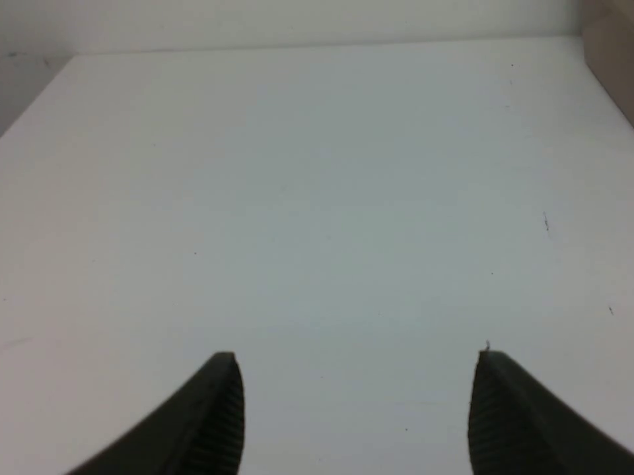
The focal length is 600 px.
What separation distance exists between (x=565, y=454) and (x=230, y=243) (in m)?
0.287

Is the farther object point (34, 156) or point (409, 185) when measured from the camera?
point (34, 156)

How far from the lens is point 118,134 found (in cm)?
45.5

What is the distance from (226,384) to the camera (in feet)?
0.331

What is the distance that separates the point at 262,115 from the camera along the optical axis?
0.462 metres

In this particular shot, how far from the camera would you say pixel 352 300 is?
1.015ft

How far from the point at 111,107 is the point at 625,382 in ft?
1.359

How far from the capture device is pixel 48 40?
22.30 inches

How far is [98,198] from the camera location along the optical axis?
394 millimetres

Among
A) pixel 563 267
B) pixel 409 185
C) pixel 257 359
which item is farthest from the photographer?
pixel 409 185

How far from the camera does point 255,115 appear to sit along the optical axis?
463 mm

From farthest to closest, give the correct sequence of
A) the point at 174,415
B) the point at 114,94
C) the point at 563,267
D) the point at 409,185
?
the point at 114,94
the point at 409,185
the point at 563,267
the point at 174,415

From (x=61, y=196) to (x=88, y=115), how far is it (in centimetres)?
11.0

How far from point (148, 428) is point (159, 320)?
0.752 ft

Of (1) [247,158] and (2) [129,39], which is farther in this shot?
(2) [129,39]

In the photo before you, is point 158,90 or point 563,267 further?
point 158,90

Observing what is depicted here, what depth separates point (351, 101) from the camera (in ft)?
1.540

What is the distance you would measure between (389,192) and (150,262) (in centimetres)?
15.1

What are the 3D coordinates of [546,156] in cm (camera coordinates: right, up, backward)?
(15.4, 5.5, -39.6)

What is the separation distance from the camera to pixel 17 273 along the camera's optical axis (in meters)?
0.344

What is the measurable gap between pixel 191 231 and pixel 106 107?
0.615ft

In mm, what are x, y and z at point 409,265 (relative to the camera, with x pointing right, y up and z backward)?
(51, -15, -326)

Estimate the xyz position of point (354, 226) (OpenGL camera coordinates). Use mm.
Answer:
(22, 7, -355)
